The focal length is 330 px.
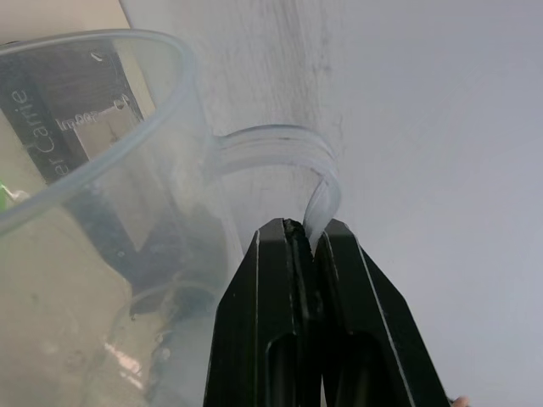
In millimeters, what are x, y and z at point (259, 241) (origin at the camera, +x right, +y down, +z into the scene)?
(-3, 9, 72)

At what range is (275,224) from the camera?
0.261 feet

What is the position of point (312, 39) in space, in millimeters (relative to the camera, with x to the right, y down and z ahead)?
(58, -229, 469)

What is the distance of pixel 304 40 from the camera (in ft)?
1.55

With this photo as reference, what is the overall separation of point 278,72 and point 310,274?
476mm

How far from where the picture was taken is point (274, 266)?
0.07 m

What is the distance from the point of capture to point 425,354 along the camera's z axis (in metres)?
0.06

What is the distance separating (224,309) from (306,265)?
20 millimetres

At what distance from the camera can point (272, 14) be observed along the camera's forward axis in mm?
458

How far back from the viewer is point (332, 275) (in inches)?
2.57

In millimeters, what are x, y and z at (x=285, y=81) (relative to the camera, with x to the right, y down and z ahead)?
(21, -181, 503)

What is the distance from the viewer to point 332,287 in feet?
0.21

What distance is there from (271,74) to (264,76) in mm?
12

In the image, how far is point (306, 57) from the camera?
0.48 metres

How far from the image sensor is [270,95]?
0.51 meters
